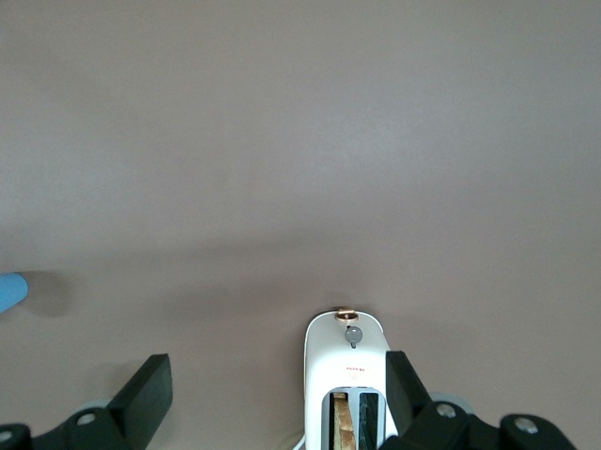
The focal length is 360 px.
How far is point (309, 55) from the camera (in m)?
0.59
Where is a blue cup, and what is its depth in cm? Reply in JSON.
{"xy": [13, 285], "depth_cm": 62.9}
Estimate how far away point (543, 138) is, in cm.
59.5
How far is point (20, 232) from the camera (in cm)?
65.7
